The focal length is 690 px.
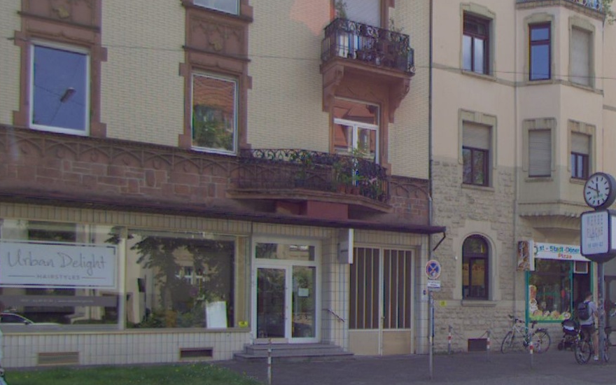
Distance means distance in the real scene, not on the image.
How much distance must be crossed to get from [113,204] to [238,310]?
151 inches

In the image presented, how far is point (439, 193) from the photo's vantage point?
2104 cm

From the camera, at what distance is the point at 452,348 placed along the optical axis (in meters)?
20.3

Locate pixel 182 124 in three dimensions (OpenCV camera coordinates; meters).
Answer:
(-2.97, -1.53, 18.20)

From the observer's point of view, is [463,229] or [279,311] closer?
[279,311]

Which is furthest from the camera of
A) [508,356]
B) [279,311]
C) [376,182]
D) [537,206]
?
[537,206]

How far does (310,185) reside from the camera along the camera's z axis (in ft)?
60.3

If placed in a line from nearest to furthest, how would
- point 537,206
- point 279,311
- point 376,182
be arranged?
point 279,311 → point 376,182 → point 537,206

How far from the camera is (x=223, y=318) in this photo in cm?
2125

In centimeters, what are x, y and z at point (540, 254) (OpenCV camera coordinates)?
(901, 221, 2584)

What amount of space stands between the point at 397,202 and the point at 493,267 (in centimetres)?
402

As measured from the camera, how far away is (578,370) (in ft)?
50.8

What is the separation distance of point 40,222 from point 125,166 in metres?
2.23

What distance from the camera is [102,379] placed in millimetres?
12086

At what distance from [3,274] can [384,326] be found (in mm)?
9591

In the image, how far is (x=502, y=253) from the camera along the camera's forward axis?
21.7 metres

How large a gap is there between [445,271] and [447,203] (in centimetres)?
204

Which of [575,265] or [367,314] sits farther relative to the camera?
[575,265]

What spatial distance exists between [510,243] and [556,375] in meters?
7.43

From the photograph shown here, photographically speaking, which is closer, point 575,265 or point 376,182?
point 376,182

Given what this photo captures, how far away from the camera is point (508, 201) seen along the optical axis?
22.1m

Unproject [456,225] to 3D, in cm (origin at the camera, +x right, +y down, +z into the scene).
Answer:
(459, 94, 2112)

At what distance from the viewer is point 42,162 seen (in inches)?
665
